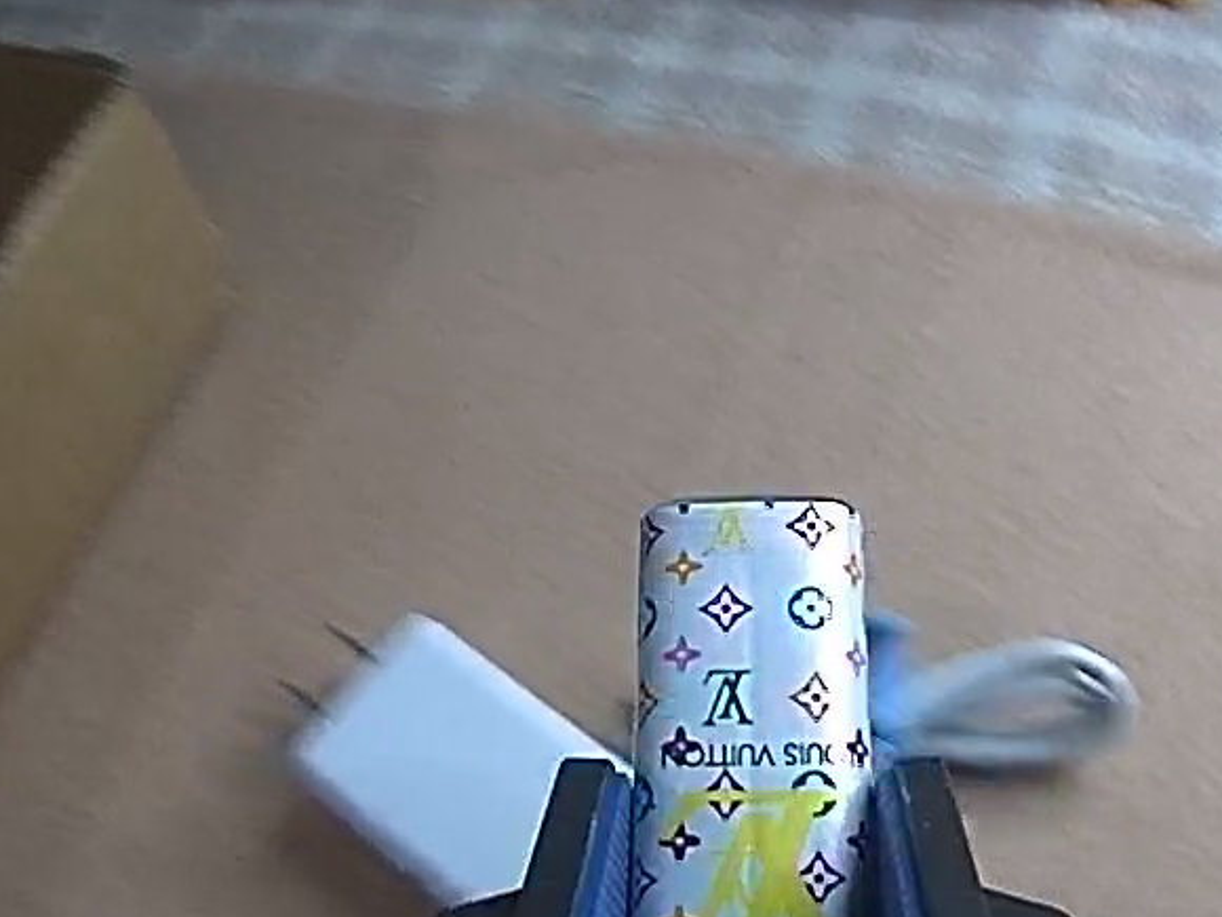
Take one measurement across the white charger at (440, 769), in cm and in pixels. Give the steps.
Physical size ≈ 3.4 cm
Endpoints: (374, 846), (516, 681)
Size in pixels = sqrt((516 - 374)^2 + (846 - 681)^2) = 218 px
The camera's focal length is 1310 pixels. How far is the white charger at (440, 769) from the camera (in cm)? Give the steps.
Distance = focal length * physical size / size in pixels = 1310 * 3.4 / 218 = 20.4 cm
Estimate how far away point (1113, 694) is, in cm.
19.0
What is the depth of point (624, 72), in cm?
31.2
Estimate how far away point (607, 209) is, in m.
0.282
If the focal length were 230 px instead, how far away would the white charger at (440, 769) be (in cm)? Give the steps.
Distance = focal length * physical size / size in pixels = 230 * 3.4 / 218 = 3.6 cm
